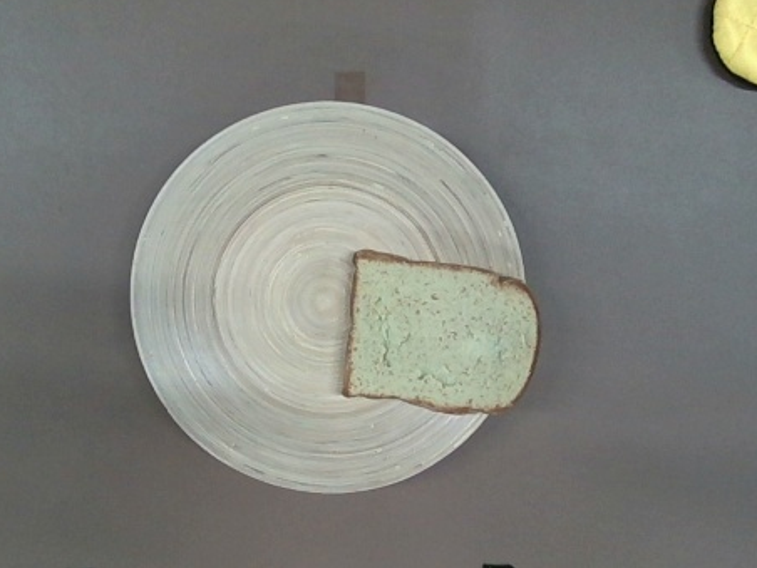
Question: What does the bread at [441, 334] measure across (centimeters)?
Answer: 14.0 cm

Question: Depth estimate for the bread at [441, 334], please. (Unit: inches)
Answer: 19.1 in

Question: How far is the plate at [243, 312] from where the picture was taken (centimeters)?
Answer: 52.7 cm

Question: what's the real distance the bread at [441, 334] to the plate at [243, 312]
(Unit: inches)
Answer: 6.3 in

